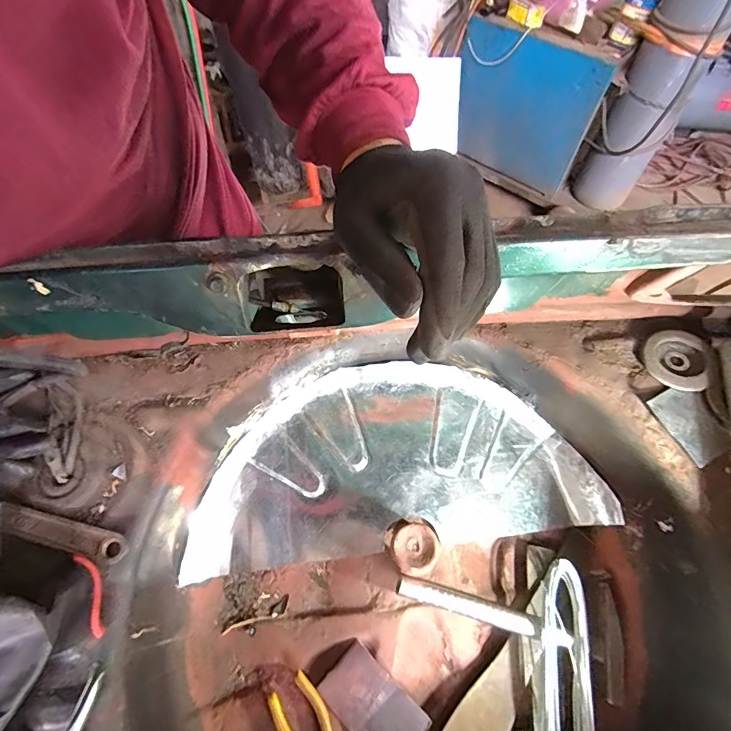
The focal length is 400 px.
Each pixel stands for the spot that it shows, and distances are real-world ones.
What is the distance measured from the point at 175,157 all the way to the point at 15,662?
0.442 meters

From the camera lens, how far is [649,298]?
485 millimetres

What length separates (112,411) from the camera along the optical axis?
19.21 inches

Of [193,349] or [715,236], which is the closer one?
[715,236]

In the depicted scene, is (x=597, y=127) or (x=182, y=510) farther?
(x=597, y=127)

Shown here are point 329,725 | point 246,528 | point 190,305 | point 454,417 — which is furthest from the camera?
point 454,417

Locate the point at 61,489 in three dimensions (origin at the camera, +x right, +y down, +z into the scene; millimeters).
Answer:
(-331, 135, 441)

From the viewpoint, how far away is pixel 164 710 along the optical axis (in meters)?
0.417

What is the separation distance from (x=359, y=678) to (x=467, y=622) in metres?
0.140

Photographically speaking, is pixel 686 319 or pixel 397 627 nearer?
pixel 397 627

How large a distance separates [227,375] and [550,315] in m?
0.434

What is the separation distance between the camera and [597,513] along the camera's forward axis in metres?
0.551

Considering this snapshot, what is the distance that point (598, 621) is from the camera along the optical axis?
0.505 meters

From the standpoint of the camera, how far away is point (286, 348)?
1.746 feet

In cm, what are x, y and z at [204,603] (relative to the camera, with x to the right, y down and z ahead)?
(-20.3, 29.9, 51.0)

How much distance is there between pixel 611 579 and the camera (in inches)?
21.03

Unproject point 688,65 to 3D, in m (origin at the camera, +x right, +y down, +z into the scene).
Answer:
(1.017, -0.943, 1.274)

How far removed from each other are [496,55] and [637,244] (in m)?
1.771

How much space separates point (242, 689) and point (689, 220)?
644 millimetres

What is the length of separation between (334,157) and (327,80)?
0.176 ft

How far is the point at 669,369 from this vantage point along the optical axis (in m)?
0.512

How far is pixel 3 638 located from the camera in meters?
0.340

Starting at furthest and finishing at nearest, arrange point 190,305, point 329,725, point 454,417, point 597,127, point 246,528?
1. point 597,127
2. point 454,417
3. point 246,528
4. point 329,725
5. point 190,305
